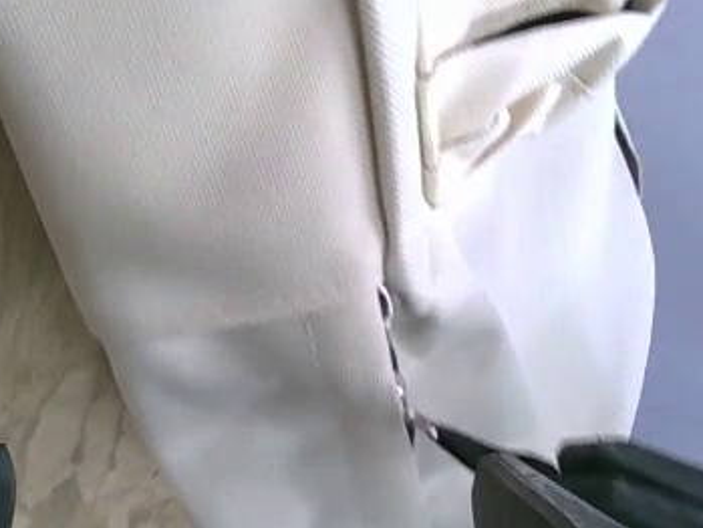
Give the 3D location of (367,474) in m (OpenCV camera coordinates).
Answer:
(0.003, 0.047, 0.194)

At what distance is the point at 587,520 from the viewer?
0.109 metres

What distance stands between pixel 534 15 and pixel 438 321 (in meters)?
0.068

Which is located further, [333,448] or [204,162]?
[333,448]

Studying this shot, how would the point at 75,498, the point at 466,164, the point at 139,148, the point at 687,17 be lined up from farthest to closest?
the point at 687,17 → the point at 75,498 → the point at 466,164 → the point at 139,148

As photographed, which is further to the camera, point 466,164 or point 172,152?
point 466,164

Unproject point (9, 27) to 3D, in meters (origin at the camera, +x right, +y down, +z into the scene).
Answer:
(-0.049, -0.034, 0.124)

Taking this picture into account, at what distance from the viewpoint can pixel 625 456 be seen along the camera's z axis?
15.5 cm

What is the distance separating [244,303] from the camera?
15.9 cm

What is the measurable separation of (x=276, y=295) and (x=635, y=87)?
1.620ft

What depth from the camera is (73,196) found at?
142mm

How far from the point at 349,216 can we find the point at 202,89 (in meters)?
0.033

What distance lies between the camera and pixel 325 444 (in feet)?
0.623

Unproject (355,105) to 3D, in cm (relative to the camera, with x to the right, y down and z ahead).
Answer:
(0.0, -2.6, 14.4)

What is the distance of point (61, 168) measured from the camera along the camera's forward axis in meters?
0.138

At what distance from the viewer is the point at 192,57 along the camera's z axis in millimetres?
135

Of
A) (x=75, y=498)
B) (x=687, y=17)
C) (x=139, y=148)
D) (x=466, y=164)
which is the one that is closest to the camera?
(x=139, y=148)

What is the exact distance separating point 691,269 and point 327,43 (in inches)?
21.77

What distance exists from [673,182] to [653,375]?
164mm

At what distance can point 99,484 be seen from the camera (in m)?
0.276

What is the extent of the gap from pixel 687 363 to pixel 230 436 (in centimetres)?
55.9

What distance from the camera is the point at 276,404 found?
0.182 meters

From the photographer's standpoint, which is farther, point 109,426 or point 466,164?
point 109,426
